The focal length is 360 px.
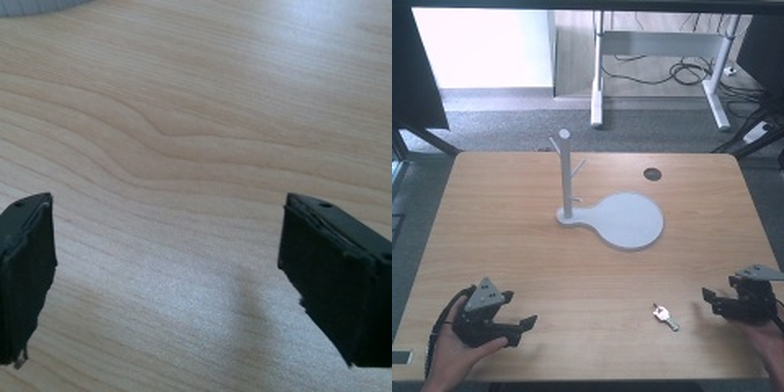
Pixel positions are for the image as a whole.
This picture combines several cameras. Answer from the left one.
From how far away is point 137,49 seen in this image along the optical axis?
0.606ft

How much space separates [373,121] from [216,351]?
0.122m

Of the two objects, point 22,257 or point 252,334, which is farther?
point 252,334

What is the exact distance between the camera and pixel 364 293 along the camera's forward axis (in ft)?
0.235

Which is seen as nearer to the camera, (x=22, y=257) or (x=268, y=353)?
(x=22, y=257)

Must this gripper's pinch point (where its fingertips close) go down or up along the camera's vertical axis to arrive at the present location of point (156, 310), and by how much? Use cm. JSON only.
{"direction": "down", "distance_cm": 3.3}

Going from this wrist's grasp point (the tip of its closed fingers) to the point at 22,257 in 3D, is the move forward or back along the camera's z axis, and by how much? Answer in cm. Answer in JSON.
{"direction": "back", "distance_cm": 4.5}

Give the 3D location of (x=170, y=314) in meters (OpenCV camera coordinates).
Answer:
(-0.009, 0.040, 0.121)

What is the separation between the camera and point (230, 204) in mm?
144

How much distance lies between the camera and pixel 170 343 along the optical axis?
116mm

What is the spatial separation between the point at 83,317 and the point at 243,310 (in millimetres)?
54

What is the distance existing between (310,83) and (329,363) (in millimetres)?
124

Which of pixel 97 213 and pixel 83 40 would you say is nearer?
pixel 97 213

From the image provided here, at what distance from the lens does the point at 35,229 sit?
3.00 inches

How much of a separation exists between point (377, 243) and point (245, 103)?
0.109m

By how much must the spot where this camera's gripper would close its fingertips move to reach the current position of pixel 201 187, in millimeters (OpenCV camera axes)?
(12, -10, 34)

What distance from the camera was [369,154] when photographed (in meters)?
0.163

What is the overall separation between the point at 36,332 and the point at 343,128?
150 mm

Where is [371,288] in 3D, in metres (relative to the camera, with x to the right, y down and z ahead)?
(0.031, 0.017, 0.071)

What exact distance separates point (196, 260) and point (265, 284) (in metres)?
0.025

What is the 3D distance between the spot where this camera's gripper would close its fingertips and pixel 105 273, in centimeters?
3.4

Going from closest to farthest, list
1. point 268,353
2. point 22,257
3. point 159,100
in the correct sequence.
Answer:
point 22,257, point 268,353, point 159,100

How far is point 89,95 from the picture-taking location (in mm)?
166

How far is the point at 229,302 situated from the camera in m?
0.125

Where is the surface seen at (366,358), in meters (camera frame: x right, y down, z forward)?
(0.032, 0.031, 0.075)

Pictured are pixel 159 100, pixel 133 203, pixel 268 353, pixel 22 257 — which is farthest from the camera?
pixel 159 100

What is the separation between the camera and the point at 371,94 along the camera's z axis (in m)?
0.181
